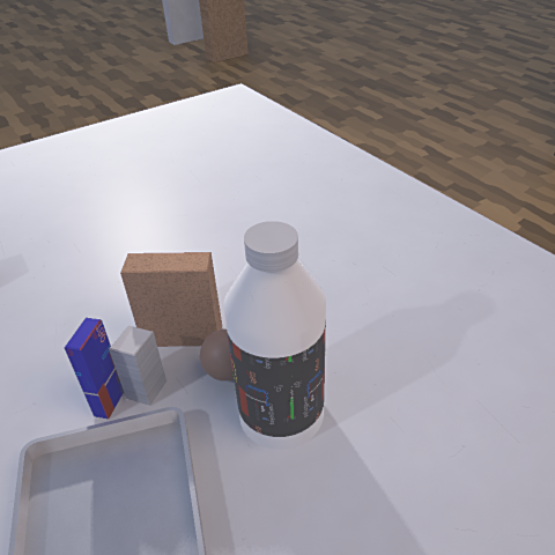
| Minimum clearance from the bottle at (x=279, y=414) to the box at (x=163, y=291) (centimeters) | 5.4 cm |
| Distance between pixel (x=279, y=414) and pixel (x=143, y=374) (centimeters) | 10.7 cm |
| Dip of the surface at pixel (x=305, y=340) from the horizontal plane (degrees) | 90° |
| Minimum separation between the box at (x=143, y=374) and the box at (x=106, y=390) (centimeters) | 0.4 cm |
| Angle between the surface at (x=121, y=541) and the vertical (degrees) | 90° |
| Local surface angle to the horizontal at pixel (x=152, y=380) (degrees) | 90° |
